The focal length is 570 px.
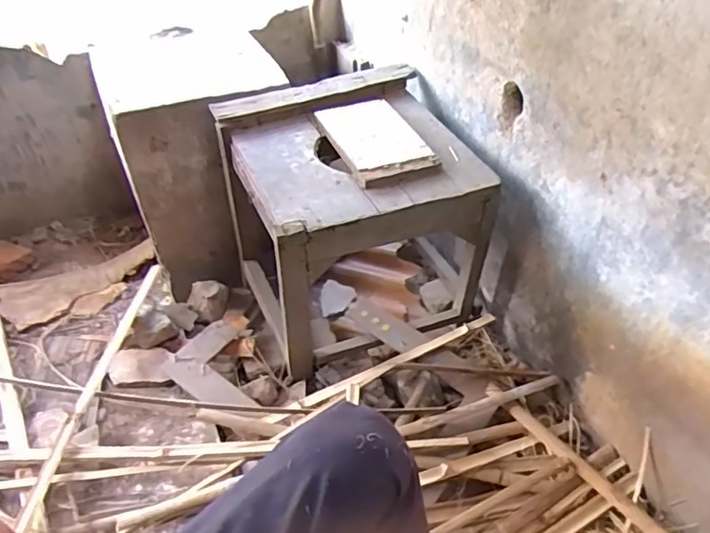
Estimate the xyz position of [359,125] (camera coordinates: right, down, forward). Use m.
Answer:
(0.009, -0.283, 1.145)

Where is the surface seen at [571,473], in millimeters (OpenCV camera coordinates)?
(396, 379, 1022)

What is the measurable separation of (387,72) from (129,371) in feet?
2.848

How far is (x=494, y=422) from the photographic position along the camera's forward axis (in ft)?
3.706

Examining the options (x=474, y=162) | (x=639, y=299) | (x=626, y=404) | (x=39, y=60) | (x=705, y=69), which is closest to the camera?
(x=705, y=69)

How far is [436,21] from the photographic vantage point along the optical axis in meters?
1.178

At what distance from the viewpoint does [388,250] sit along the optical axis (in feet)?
4.735

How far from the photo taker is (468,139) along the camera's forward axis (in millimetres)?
1213

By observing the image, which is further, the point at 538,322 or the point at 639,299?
the point at 538,322

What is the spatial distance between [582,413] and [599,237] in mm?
398

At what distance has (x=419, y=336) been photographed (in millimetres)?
1256

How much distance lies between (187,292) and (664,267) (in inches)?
42.96

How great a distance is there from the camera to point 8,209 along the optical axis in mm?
1559

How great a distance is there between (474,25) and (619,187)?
431mm

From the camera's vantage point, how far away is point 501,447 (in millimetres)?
1071

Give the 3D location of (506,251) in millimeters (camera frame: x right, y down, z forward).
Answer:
(321, -32, 1192)

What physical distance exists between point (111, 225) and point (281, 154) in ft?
2.358

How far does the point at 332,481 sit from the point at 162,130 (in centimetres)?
93.0

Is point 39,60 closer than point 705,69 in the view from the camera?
No

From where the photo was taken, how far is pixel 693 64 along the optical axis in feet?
2.255

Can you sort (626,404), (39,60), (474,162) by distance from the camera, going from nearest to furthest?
(626,404) < (474,162) < (39,60)

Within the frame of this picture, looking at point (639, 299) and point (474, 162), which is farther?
point (474, 162)

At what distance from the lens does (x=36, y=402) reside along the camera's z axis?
1.181 metres
